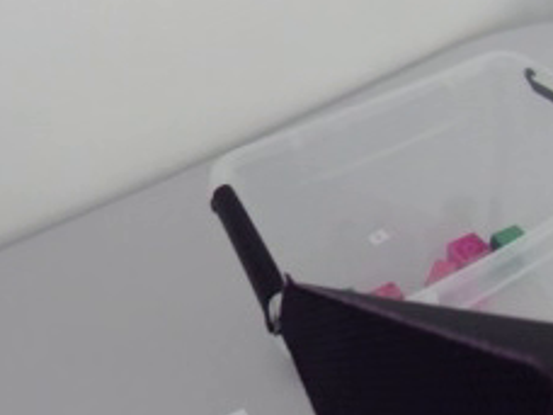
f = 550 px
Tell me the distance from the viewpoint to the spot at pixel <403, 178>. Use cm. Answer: roughly 44.1 cm
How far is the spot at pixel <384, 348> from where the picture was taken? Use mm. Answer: roughly 79 mm
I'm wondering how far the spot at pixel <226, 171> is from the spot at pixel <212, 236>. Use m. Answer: roughly 0.230 m
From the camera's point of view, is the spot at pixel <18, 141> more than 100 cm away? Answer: no
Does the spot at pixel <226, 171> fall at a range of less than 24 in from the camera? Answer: yes
